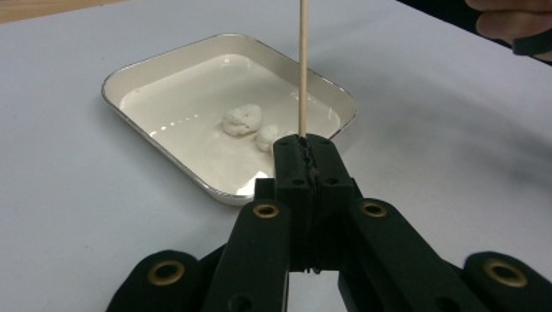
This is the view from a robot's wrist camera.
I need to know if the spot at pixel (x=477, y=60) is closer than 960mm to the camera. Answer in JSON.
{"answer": true}
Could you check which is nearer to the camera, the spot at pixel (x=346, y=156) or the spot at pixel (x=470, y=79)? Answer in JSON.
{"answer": "spot at pixel (x=346, y=156)"}
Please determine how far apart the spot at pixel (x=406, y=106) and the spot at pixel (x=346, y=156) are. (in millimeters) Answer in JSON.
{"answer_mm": 105}
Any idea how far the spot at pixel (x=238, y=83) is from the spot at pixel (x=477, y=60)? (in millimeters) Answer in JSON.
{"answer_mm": 324}
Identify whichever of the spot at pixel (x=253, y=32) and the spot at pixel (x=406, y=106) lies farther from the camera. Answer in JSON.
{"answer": "spot at pixel (x=253, y=32)"}
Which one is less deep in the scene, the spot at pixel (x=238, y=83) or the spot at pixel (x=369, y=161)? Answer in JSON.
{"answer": "spot at pixel (x=369, y=161)"}
